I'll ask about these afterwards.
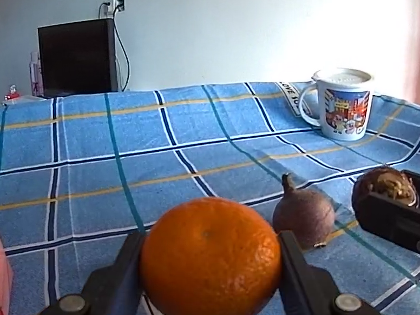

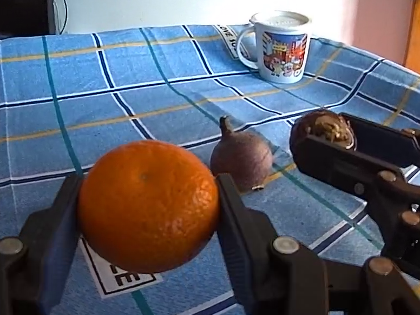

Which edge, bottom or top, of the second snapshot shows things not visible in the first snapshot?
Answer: Bottom.
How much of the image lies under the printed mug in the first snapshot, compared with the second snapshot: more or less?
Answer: Less.
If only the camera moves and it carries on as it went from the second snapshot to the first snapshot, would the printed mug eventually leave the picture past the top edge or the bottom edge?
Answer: The bottom edge.
